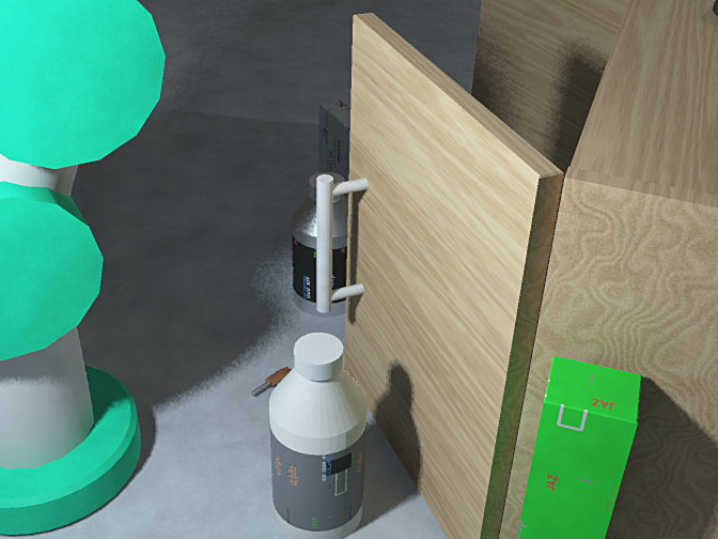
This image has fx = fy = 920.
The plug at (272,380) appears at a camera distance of 74.1 cm.
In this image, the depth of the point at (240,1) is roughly 146.4 cm.
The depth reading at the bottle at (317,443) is 56.4 cm.
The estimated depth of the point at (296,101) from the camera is 117.8 cm.
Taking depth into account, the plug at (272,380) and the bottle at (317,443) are 18.4 cm apart.
